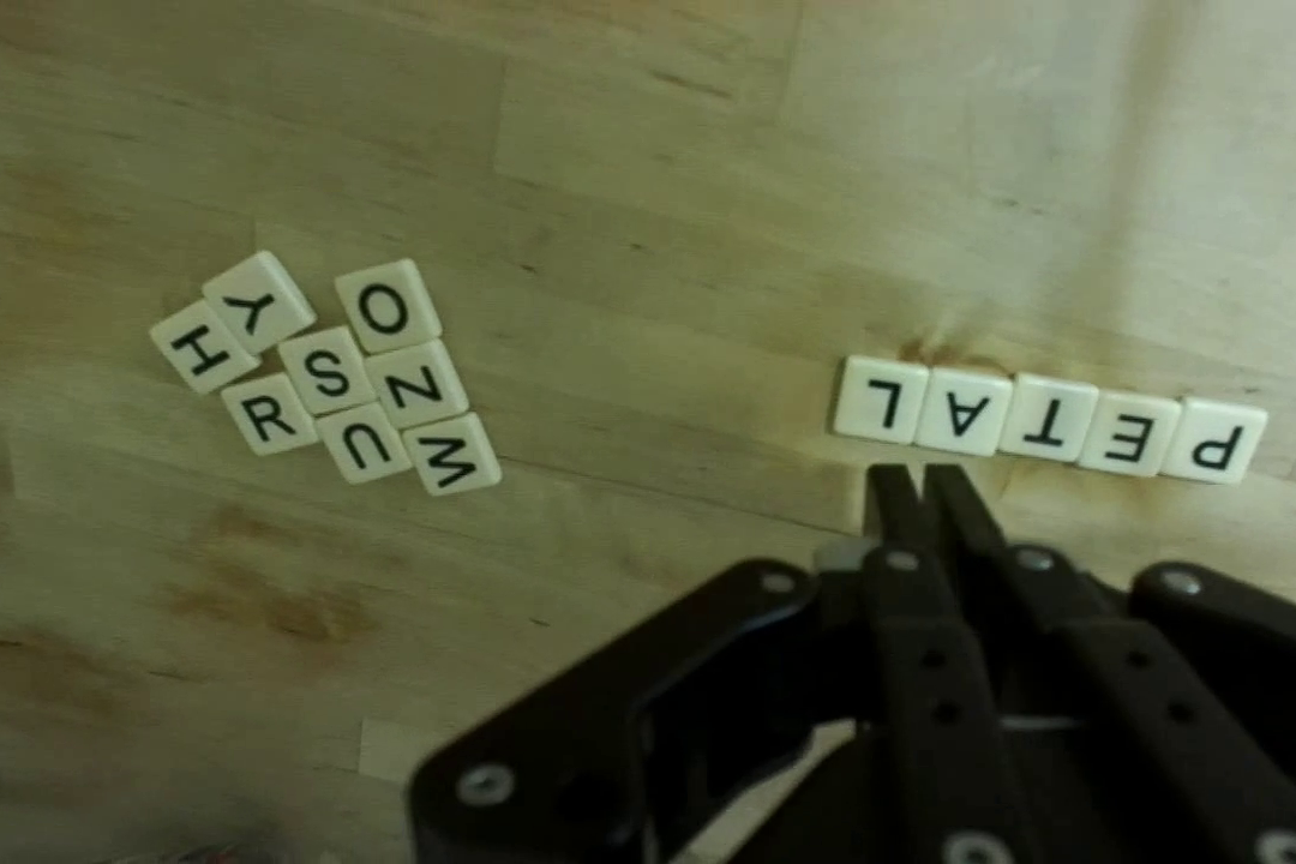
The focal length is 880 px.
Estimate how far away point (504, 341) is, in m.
0.202
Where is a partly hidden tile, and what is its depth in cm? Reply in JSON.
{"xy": [454, 460], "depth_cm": 21.1}
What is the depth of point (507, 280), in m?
0.196
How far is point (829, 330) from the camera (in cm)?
19.6
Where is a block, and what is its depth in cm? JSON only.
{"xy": [251, 292], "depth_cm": 19.7}
